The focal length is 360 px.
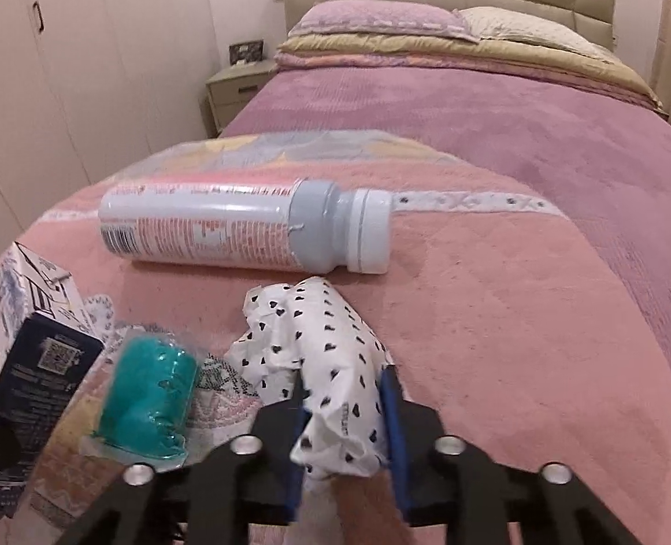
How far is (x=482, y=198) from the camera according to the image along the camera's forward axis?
0.651ft

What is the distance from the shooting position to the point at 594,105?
0.924m

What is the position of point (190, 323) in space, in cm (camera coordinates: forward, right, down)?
(16.8, -7.3, 2.5)

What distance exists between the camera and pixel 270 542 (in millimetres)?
97

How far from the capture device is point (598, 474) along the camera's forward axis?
93mm

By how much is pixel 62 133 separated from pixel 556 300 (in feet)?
4.463

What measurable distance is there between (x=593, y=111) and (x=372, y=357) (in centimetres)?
127.6

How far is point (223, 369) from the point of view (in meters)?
0.150

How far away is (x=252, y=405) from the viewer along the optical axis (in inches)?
5.35

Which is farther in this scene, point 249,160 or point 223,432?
point 249,160

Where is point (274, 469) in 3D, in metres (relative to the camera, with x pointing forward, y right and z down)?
(0.070, -0.014, 0.043)

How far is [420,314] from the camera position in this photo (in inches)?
6.10

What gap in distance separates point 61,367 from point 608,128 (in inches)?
48.54

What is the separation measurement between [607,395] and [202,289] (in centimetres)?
20.5

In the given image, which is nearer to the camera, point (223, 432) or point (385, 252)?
point (223, 432)

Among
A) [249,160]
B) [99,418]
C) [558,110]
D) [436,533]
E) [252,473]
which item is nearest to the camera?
[252,473]

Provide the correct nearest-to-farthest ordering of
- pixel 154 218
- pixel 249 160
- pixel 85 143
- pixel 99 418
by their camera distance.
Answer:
pixel 99 418, pixel 154 218, pixel 249 160, pixel 85 143

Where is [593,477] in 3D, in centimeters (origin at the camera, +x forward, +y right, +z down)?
(9.3, 9.9, 7.7)

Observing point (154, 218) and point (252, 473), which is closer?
point (252, 473)

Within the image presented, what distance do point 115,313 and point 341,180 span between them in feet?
0.539

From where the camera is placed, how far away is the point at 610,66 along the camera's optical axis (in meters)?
1.005

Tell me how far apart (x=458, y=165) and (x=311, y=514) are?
22.8 centimetres

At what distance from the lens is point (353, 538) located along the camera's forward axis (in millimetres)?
97
